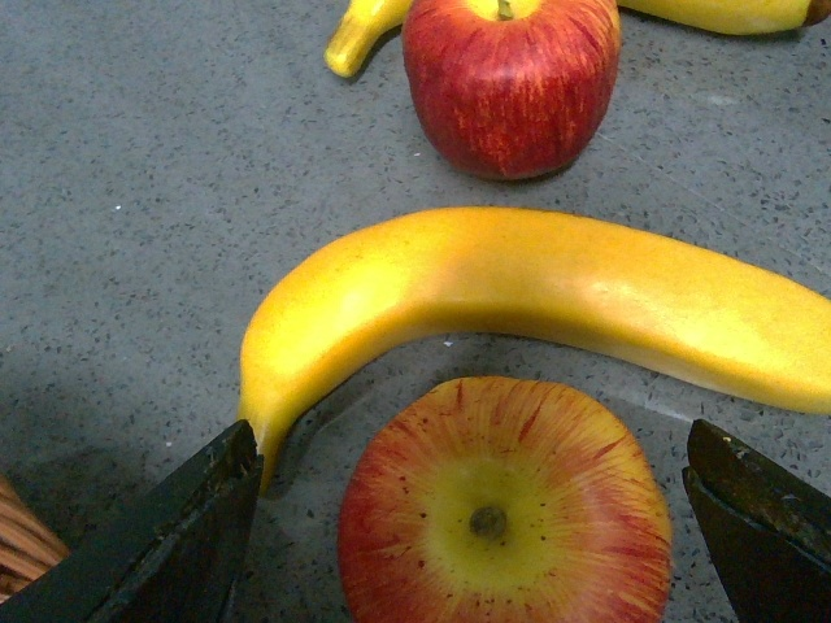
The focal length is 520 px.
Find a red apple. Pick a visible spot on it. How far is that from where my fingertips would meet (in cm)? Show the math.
Where the fingertips would meet: at (460, 428), depth: about 10.2 cm
Red apple: at (504, 519), depth: about 9.6 cm
Forward = object depth - fingertip depth = 9.6 - 10.2 = -0.6 cm
Right of the fingertips: about 0.8 cm
Down from the fingertips: about 1.6 cm
Straight-line distance = sqrt(forward^2 + right^2 + down^2) = sqrt((-0.6)^2 + 0.8^2 + 1.6^2) = 1.9 cm
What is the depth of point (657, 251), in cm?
14.3
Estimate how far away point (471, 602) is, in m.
0.090
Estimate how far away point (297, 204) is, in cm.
21.3
